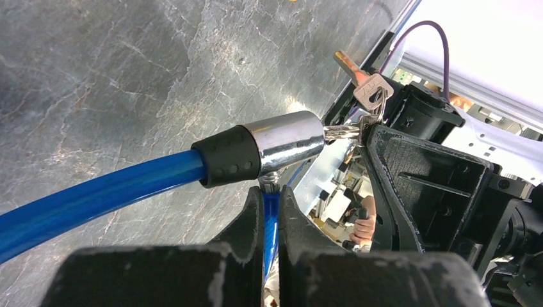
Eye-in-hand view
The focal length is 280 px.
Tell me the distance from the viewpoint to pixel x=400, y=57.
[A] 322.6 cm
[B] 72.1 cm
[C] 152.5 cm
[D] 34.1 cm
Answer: B
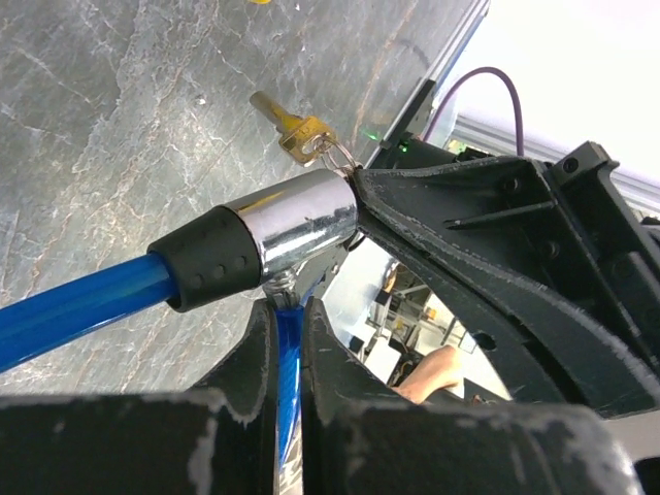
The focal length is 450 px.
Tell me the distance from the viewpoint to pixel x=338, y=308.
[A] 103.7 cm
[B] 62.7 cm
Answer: B
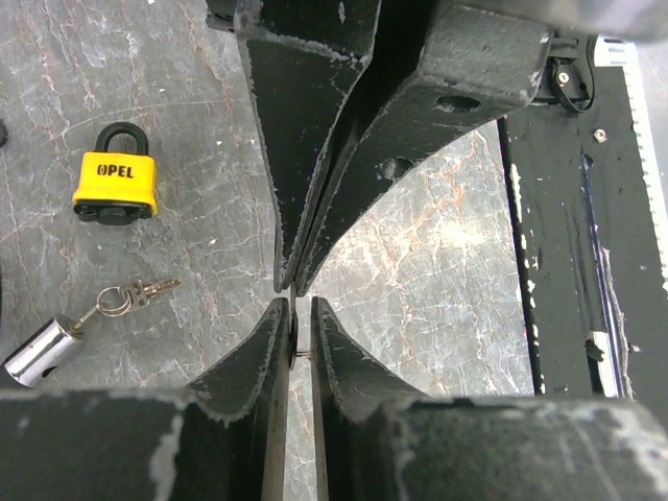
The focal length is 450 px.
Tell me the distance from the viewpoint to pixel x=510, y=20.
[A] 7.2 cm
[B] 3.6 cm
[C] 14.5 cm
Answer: A
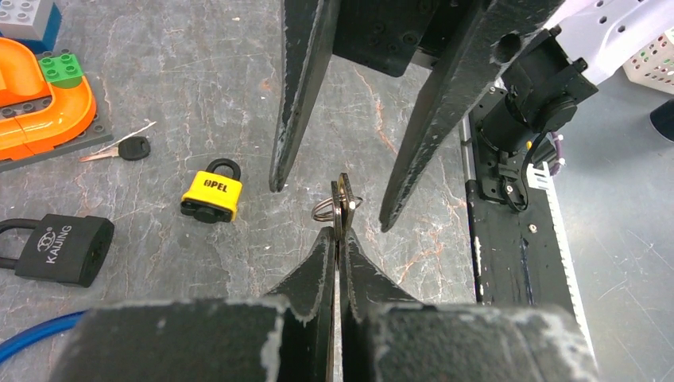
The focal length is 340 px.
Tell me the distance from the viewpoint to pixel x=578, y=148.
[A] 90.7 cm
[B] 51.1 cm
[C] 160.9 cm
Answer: B
